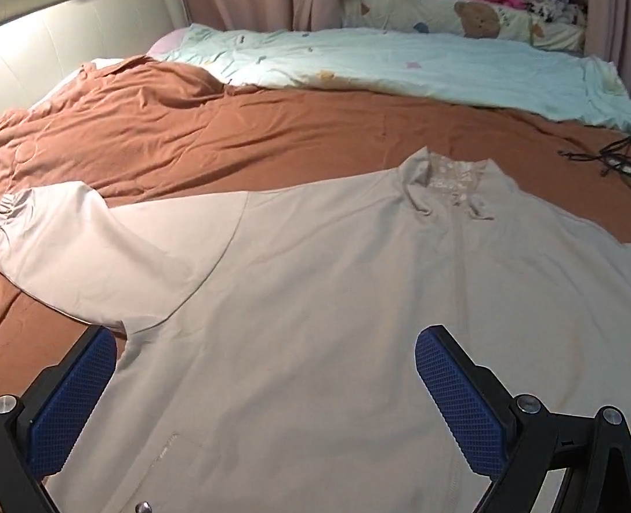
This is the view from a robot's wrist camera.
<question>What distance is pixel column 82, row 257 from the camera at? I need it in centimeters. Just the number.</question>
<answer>38.3</answer>
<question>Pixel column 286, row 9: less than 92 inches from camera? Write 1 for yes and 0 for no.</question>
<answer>1</answer>
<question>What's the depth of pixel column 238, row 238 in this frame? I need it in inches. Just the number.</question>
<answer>16.7</answer>
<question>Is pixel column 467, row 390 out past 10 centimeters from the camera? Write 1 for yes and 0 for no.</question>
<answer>0</answer>
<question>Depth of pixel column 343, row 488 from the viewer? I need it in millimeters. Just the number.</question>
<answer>212</answer>
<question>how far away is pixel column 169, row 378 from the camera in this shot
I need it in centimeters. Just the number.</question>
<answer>27.0</answer>
